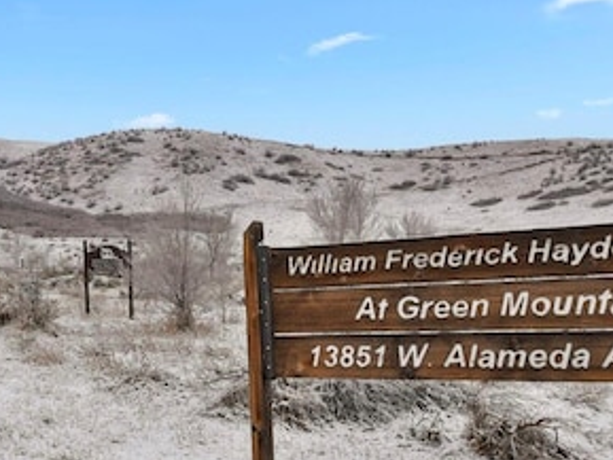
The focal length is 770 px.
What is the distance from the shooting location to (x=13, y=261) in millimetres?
13816

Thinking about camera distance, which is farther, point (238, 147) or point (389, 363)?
point (238, 147)

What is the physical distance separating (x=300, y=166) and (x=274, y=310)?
209 ft

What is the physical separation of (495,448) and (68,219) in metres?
50.5

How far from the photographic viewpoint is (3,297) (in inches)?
472

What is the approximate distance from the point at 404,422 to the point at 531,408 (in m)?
1.41

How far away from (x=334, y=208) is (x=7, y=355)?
14.8m

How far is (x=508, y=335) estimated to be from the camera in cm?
394

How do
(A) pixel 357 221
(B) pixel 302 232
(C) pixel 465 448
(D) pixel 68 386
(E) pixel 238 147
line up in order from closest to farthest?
1. (C) pixel 465 448
2. (D) pixel 68 386
3. (A) pixel 357 221
4. (B) pixel 302 232
5. (E) pixel 238 147

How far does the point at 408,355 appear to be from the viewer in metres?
4.17

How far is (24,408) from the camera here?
662 cm

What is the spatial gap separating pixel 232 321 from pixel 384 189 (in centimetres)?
4968

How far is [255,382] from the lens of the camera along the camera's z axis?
14.9 feet

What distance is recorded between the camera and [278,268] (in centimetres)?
456

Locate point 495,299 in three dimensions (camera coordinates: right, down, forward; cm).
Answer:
(95, 36, 397)

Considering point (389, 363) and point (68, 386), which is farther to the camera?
point (68, 386)

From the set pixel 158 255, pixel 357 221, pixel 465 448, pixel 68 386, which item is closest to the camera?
pixel 465 448

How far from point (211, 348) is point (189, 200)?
5475mm

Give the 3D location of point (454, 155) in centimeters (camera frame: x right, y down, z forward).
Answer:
(1326, -652, 7219)

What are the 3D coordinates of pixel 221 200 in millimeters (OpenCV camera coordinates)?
(-6314, -2113, 56849)

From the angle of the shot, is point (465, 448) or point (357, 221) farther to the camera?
point (357, 221)

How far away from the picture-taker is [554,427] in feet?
20.6

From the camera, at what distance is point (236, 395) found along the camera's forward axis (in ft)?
22.6
